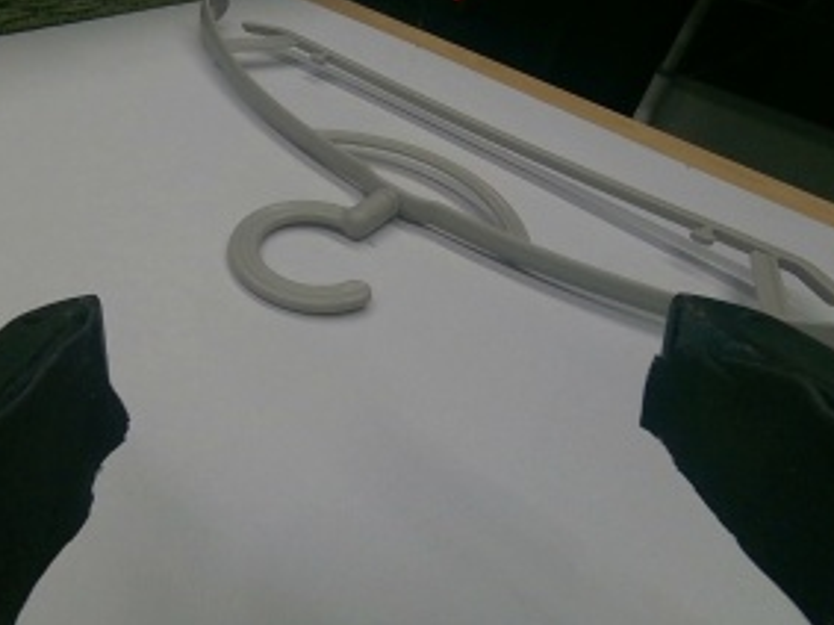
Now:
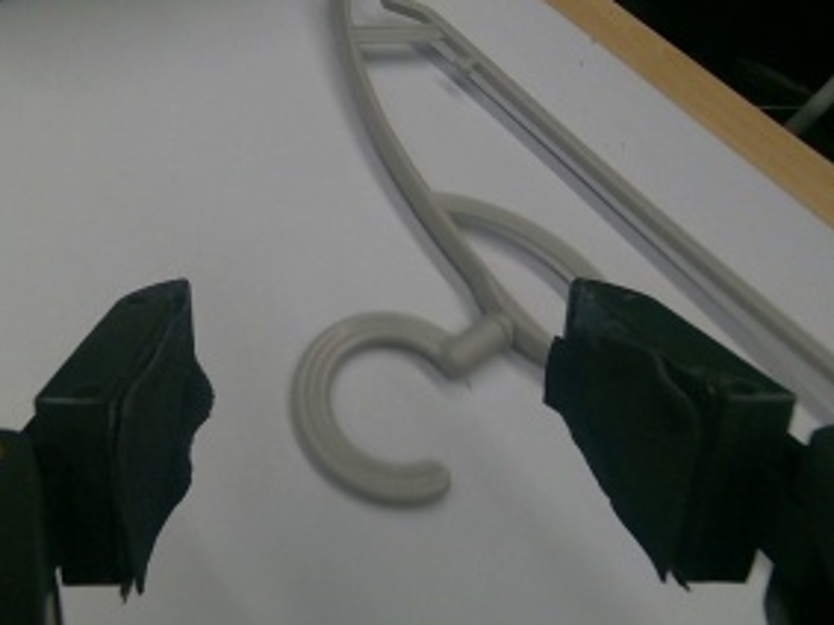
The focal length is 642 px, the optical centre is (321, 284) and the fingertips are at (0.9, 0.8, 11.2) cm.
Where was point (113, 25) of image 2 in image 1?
[21, 58]
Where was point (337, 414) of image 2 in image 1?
[268, 264]
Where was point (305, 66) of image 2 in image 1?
[190, 71]
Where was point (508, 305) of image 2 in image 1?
[390, 186]
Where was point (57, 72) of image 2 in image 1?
out of view
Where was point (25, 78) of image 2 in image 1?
out of view
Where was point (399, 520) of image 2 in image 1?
[334, 325]
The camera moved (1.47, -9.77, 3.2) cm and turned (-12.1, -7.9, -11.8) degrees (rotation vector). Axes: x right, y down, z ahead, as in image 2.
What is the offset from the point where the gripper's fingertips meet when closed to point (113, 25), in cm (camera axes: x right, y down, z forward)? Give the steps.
In image 1: (21, 58)
Lens distortion: small
Corrected for the turn = (21, 58) rotated by (12.1, 7.9, 11.8) degrees = (165, -146)
Parallax in y = -146 - 25 = -171 px
Pixels from centre = -146 - 284 = -430 px
Depth = (focal length · move down - pixels from centre · move ahead) / parallax = (642 · (-9.77) - (-430) · 3.2) / (-171) = (-6272.34 - (-1376)) / (-171) = -4896.34 / (-171) = 28.6 cm
Right of the camera ≈ -9.3 cm
Down from the camera ≈ -11.7 cm
From the fingertips = (right, down, depth) - fingertips = (-9.3, -11.7, 28.6) - (0.9, 0.8, 11.2) = (-10.2, -12.5, 17.4) cm
Is that point where the fingertips would close? no
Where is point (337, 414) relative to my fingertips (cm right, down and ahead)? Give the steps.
In image 1: (268, 264)
Lens distortion: small
Corrected for the turn = (268, 264) rotated by (12.1, 7.9, 11.8) degrees = (376, 125)
Parallax in y = 125 - 414 = -289 px
Pixels from centre = 125 - 284 = -159 px
Depth = (focal length · move down - pixels from centre · move ahead) / parallax = (642 · (-9.77) - (-159) · 3.2) / (-289) = (-6272.34 - (-508.8)) / (-289) = -5763.54 / (-289) = 19.9 cm
Right of the camera = (x - centre x) · depth / focal length = (337 - 321) · 19.9 / 642 = 0.5 cm
Down from the camera = (y - centre y) · depth / focal length = (414 - 284) · 19.9 / 642 = 4.0 cm
From the fingertips = (right, down, depth) - fingertips = (0.5, 4.0, 19.9) - (0.9, 0.8, 11.2) = (-0.4, 3.2, 8.7) cm
Is that point where the fingertips would close? no
